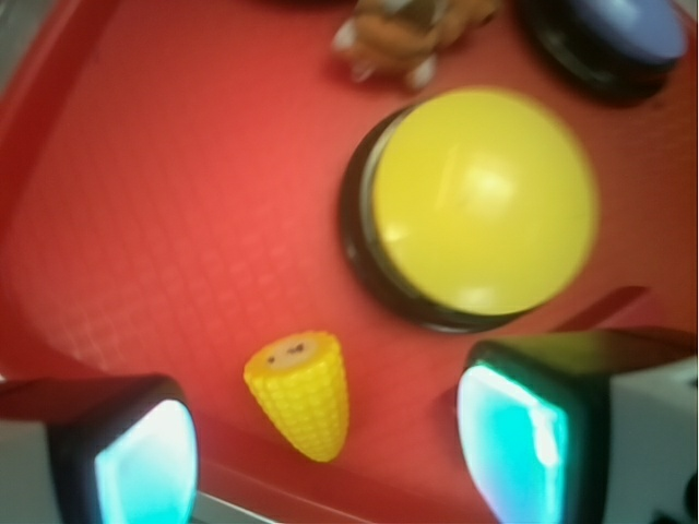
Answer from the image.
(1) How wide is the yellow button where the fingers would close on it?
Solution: 7 cm.
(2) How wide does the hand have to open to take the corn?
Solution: 3 cm.
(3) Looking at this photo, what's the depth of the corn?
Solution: 11 cm.
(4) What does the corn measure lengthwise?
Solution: 4 cm.
